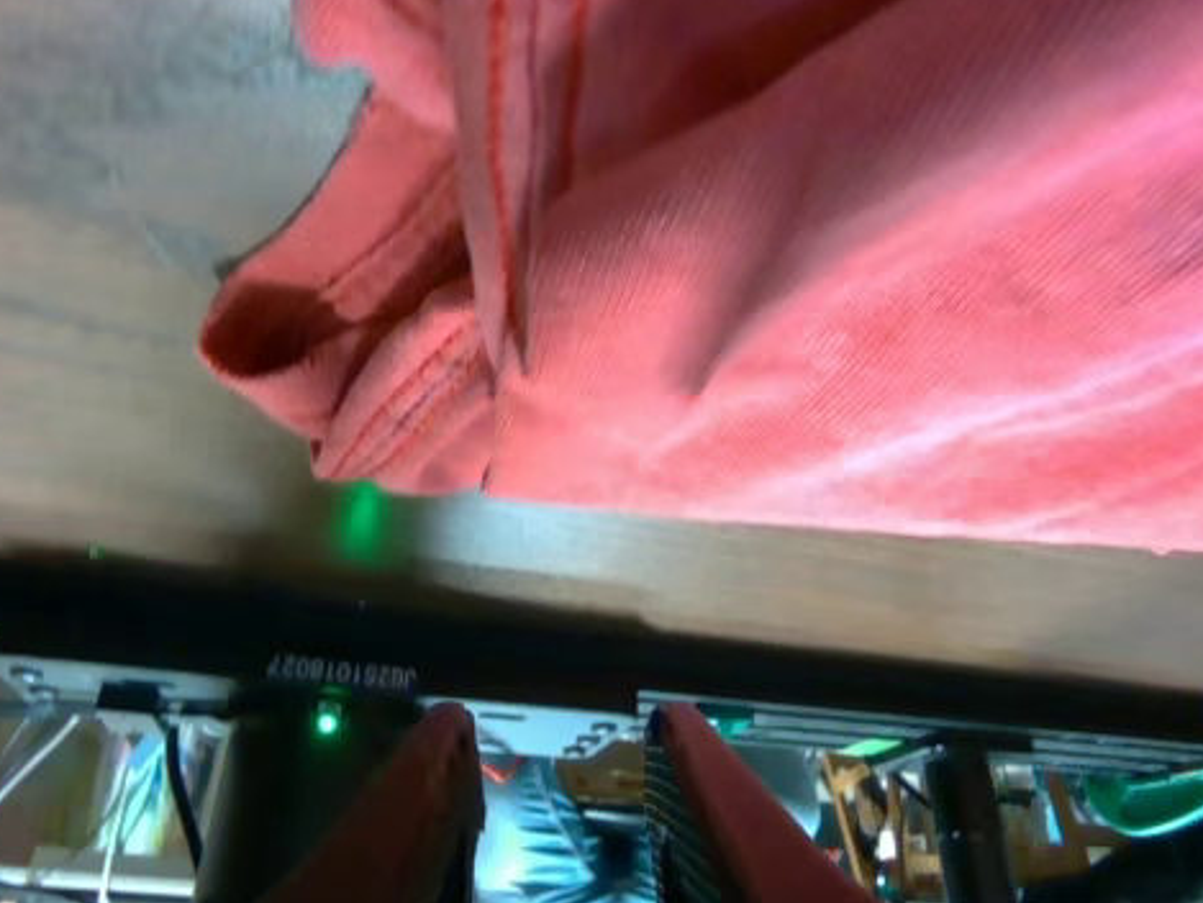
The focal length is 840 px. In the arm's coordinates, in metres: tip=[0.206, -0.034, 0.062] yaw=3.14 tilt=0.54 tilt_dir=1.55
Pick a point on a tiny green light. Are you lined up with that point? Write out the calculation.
Tiny green light: at (329, 724)
Going straight down, the gripper lands at: (563, 397)
Error right in the picture ~ -0.073 m
Error up in the picture ~ -0.167 m
Picture right, in the arm's axes = (cos(yaw), sin(yaw)) = (cos(3.14), sin(3.14)) = (-1.000, 0.002)
Picture up, in the arm's axes = (-sin(yaw), cos(yaw)) = (-0.002, -1.000)
Move = error right * picture right + error up * picture up = -0.073 * (-1.000, 0.002) + (-0.167) * (-0.002, -1.000) = (0.073, 0.167) m
Goal = tip + move = (0.206, -0.034) + (0.073, 0.167) = (0.279, 0.133) m
Distance to move = sqrt(0.073**2 + 0.167**2) = 0.182 m
Lined up (within 0.02 m)? 0.182 >= 0.02, so no
